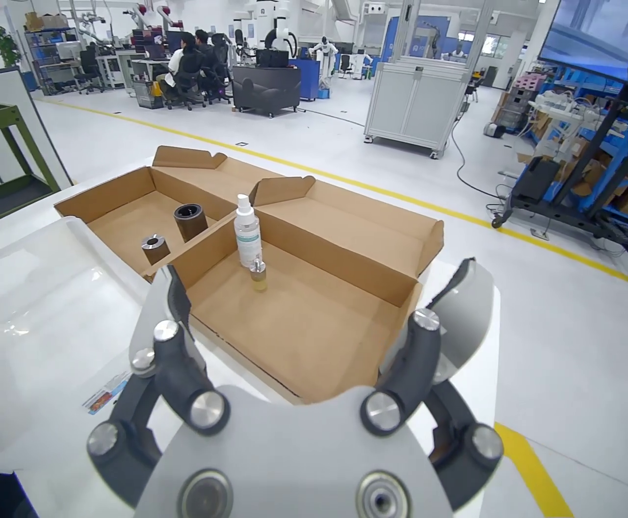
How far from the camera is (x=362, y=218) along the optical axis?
0.552 m

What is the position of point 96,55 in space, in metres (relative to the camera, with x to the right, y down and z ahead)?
(-4.295, -4.004, 4.412)

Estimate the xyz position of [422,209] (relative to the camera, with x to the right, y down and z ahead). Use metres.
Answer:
(0.920, -0.307, 1.803)

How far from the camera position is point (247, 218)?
361mm

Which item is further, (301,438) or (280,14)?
(280,14)

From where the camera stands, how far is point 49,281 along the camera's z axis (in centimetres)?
37.1

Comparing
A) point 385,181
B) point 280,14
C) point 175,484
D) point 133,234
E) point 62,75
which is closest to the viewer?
point 175,484

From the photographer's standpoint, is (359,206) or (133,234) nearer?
(133,234)

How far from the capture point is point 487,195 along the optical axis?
206.4cm

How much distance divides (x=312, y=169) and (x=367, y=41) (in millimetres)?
7031

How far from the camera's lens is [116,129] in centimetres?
290.2

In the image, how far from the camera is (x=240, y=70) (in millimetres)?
3422

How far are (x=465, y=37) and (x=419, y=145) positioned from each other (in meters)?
1.401

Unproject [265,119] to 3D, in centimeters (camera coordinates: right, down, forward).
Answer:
(-61.6, -200.7, 359.5)

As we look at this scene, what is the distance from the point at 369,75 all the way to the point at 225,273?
27.913 ft

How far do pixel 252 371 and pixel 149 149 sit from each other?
9.522 feet

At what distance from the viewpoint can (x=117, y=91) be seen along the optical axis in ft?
16.176

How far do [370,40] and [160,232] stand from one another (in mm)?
8729

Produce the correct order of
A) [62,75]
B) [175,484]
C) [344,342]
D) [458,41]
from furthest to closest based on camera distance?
[62,75], [458,41], [344,342], [175,484]

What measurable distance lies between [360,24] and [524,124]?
219.02 inches

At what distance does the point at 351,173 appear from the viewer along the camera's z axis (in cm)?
221.6

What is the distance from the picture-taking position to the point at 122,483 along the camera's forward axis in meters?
0.055

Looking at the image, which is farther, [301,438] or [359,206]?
[359,206]
